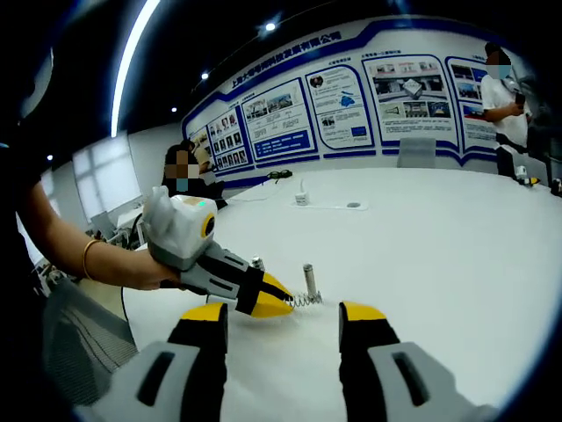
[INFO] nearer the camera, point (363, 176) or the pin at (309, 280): pin at (309, 280)
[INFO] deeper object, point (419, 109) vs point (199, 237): point (419, 109)
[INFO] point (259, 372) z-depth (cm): 14.6
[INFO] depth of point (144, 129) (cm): 327.4
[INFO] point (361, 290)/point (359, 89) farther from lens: point (359, 89)
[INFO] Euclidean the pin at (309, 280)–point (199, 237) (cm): 14.0
